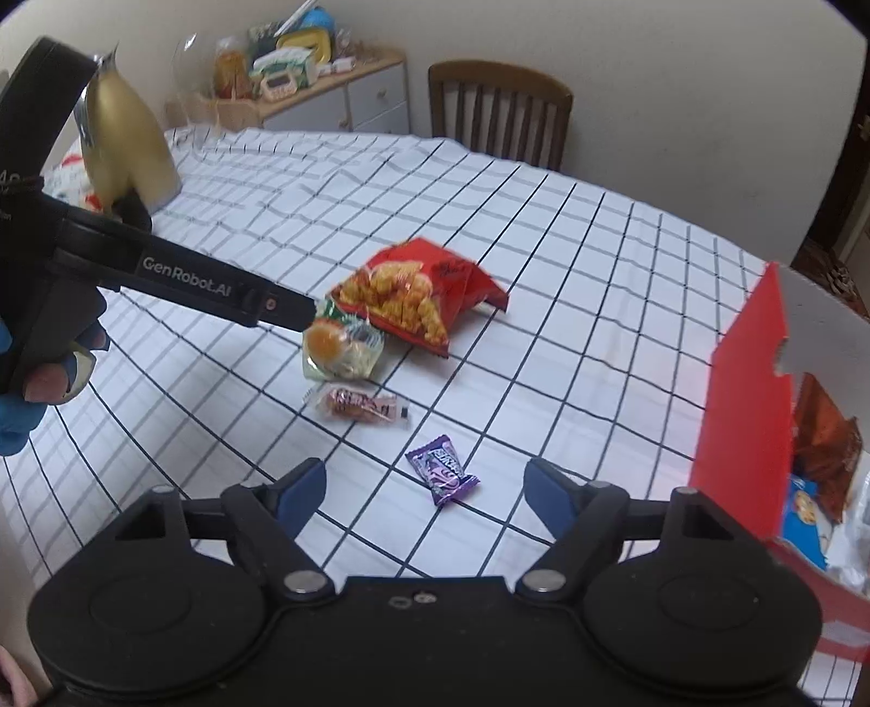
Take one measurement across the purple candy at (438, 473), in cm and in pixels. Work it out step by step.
Real size: about 2.4 cm
Edges: (425, 482), (459, 460)
Size in pixels = sqrt((459 - 425)^2 + (482 - 460)^2) = 40 px
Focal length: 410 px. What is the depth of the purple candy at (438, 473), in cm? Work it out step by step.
Distance from the camera = focal length * real size / size in pixels = 410 * 2.4 / 40 = 24.6 cm
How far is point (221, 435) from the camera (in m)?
0.257
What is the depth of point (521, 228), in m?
0.389
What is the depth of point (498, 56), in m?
0.851
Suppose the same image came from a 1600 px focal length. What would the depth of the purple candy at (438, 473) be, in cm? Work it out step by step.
Distance from the camera = focal length * real size / size in pixels = 1600 * 2.4 / 40 = 96.0 cm
